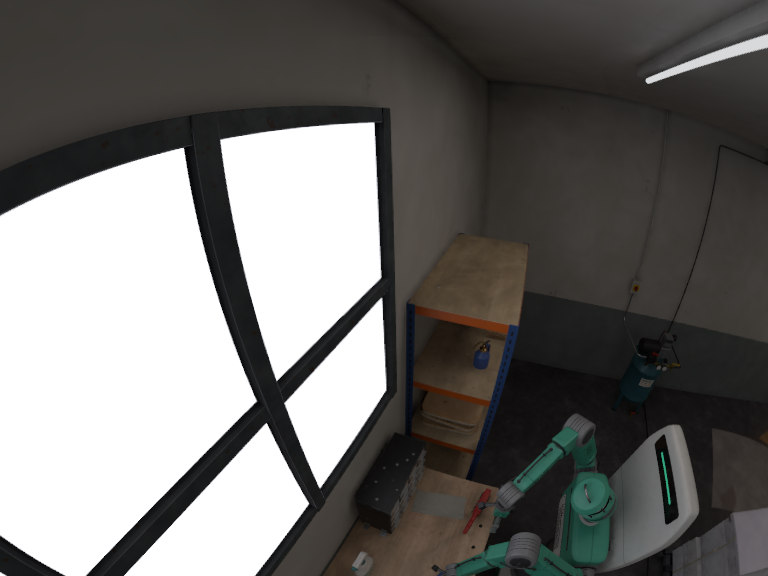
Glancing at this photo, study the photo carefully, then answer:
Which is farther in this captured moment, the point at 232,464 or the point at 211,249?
the point at 232,464

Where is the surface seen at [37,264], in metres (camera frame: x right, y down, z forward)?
(-0.357, -0.024, 0.190)

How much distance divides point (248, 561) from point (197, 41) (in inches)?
42.17

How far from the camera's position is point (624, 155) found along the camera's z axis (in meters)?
2.05

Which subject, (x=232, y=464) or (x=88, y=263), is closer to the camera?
(x=88, y=263)

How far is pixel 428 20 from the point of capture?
2.938ft

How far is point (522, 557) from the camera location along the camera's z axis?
0.63m

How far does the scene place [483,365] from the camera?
4.872 ft

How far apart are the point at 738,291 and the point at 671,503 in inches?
125.00

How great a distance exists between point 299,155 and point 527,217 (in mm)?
2677

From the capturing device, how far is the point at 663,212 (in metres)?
2.06

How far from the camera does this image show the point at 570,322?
9.760 feet

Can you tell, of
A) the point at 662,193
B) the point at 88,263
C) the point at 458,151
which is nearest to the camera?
the point at 88,263

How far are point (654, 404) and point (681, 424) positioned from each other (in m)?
0.43

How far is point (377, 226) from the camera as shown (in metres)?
0.90

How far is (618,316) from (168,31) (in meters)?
3.68

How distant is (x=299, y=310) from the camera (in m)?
0.65

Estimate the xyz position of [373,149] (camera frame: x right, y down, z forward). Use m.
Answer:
(-0.028, -0.365, 0.791)

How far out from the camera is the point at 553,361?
3.26 meters

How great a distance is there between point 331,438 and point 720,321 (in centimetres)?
395.6

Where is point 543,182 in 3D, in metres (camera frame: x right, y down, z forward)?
(1.424, -0.942, 2.517)

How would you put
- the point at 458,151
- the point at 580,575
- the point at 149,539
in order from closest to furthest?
1. the point at 149,539
2. the point at 580,575
3. the point at 458,151

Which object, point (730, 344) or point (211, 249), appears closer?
point (211, 249)
